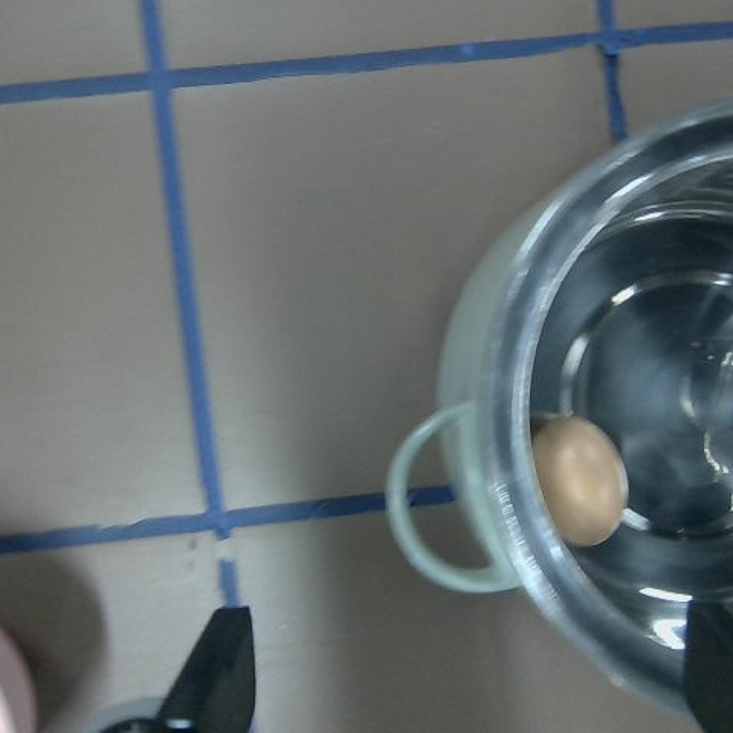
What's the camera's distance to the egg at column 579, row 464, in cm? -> 31cm
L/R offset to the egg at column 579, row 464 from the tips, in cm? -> 6cm to the right
